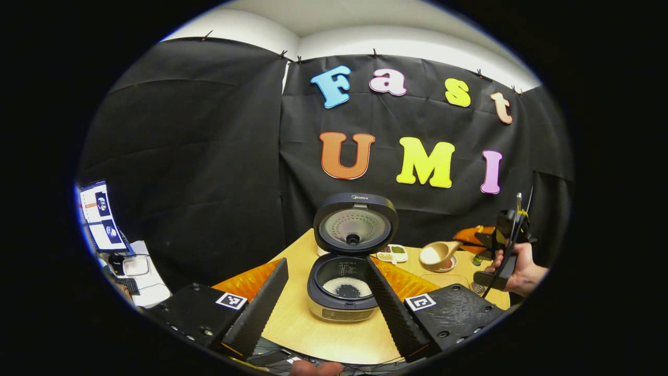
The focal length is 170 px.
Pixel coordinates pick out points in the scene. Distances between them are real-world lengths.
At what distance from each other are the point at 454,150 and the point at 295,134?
0.944 metres

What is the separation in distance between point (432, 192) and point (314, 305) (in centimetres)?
84.1

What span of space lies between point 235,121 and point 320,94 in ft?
1.795

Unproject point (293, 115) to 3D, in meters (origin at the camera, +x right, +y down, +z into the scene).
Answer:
(-0.242, -0.531, 0.922)

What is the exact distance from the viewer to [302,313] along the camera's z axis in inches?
14.23

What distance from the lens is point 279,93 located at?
85.1 cm

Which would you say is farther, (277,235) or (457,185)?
(277,235)

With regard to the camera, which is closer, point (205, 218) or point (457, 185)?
point (205, 218)

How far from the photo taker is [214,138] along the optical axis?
0.610 m

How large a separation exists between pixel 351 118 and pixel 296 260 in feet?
2.893

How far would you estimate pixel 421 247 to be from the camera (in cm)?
86.3

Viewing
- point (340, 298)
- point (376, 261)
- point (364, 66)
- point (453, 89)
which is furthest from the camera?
point (364, 66)

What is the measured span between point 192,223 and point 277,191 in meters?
0.574

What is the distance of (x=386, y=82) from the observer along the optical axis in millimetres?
745

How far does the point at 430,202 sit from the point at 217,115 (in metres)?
1.234

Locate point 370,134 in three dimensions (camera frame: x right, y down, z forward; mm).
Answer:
(210, -353, 864)

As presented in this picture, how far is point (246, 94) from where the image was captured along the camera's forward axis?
2.199ft

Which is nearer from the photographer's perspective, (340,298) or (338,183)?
(340,298)

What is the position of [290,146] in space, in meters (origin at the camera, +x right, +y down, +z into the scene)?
(-0.254, -0.307, 0.963)

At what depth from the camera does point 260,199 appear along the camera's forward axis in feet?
2.992

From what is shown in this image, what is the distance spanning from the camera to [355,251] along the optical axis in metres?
0.468

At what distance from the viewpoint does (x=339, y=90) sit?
0.849 metres

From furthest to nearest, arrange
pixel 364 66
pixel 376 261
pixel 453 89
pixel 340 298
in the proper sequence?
1. pixel 364 66
2. pixel 453 89
3. pixel 340 298
4. pixel 376 261
